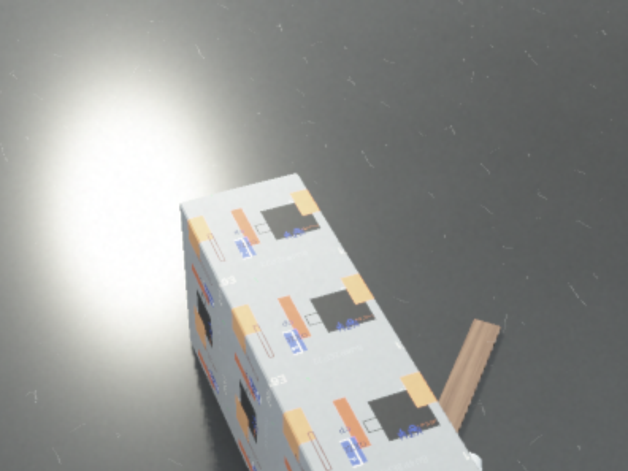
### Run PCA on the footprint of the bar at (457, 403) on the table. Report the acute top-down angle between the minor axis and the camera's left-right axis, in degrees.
21

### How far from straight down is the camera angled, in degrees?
47

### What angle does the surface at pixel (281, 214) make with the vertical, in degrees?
90

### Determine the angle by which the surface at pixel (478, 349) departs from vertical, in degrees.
90

